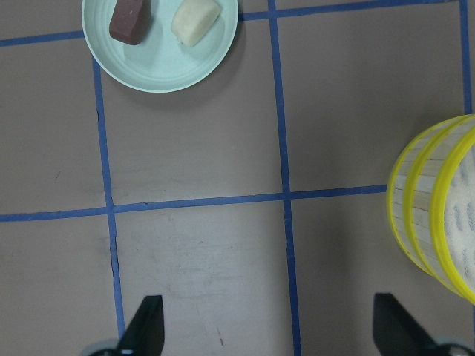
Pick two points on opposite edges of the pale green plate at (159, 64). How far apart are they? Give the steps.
Physical span ≈ 18.0 cm
Opposite edges: (88, 46), (229, 46)
Apparent span = 229 - 88 = 141 px
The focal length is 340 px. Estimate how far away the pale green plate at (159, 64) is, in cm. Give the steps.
Distance from the camera = focal length * physical span / apparent span = 340 * 18.0 / 141 = 43.4 cm
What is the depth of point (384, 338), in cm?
13.6
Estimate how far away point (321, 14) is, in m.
0.446
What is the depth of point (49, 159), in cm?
47.0
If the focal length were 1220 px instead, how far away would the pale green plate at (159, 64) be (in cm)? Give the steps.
Distance from the camera = focal length * physical span / apparent span = 1220 * 18.0 / 141 = 155.7 cm
